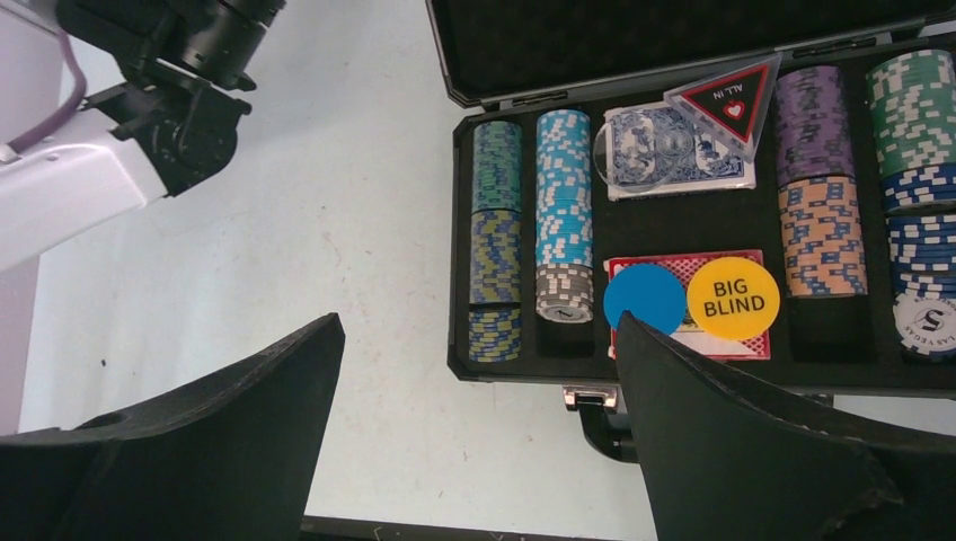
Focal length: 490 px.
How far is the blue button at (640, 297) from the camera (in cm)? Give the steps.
Physical size ≈ 4.8 cm
Edge pixels: (604, 297), (684, 299)
Size in the image = sqrt((684 - 604)^2 + (299 - 297)^2) = 80 px
Distance = focal length * physical size / size in the image = 490 * 4.8 / 80 = 29.4 cm
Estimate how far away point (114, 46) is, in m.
0.291
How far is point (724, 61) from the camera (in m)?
0.321
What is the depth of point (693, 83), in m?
0.315
